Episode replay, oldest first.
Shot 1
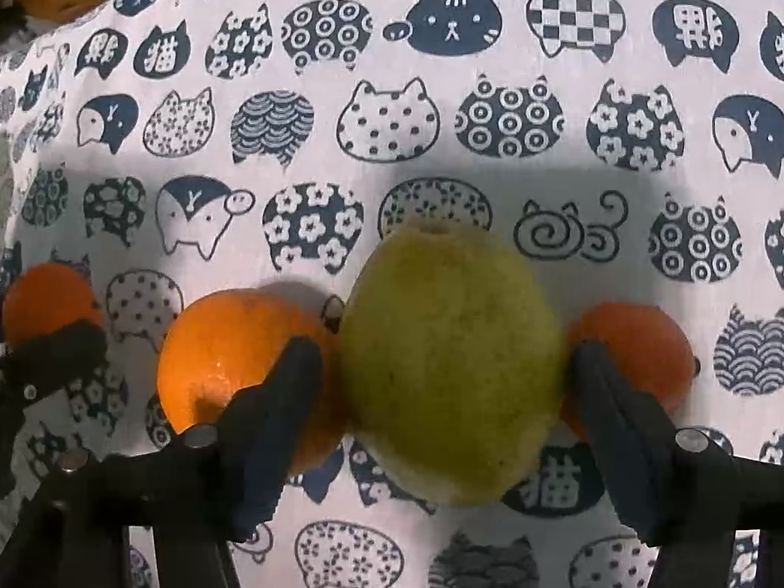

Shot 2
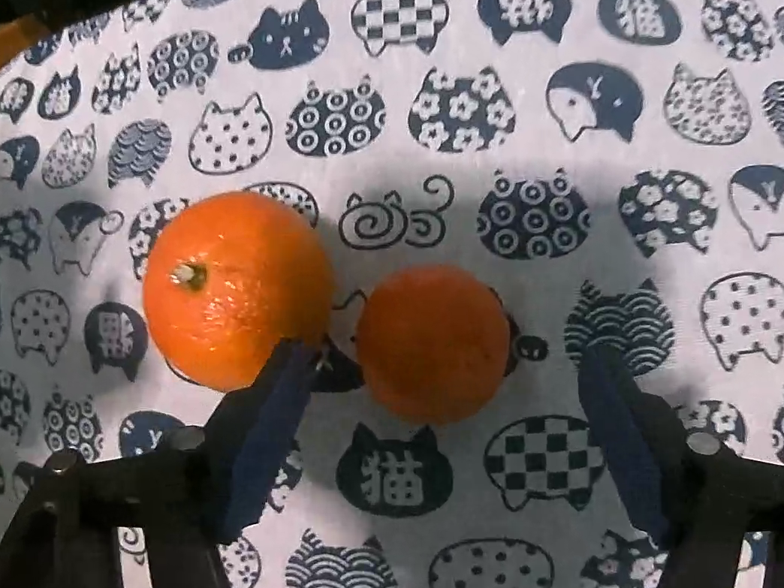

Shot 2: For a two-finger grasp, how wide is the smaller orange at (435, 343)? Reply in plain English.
Looks like 0.043 meters.
